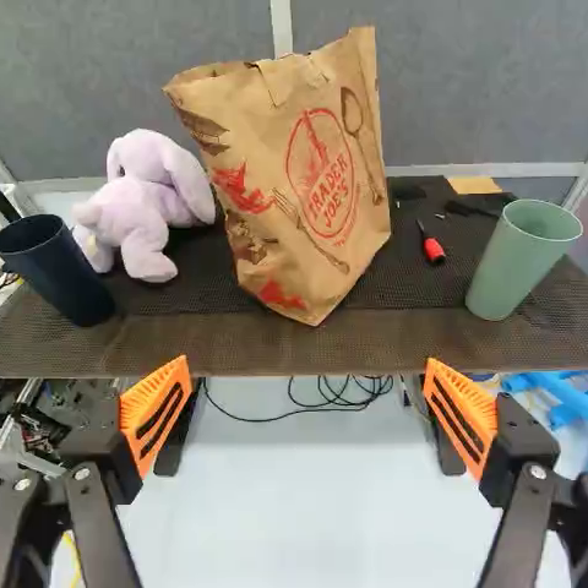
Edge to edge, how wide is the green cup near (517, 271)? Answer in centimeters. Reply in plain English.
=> To grasp the green cup near (517, 271), the gripper must open about 9.0 cm.
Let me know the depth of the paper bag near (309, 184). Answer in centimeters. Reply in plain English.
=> The depth of the paper bag near (309, 184) is 43.7 cm.
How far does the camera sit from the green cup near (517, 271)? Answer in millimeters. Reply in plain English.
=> The depth of the green cup near (517, 271) is 392 mm.
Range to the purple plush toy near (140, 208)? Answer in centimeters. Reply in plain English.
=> From the lens, the purple plush toy near (140, 208) is about 52.6 cm away.
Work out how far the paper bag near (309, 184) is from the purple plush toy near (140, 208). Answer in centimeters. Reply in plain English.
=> The estimated distance from the purple plush toy near (140, 208) to the paper bag near (309, 184) is 31.8 cm.
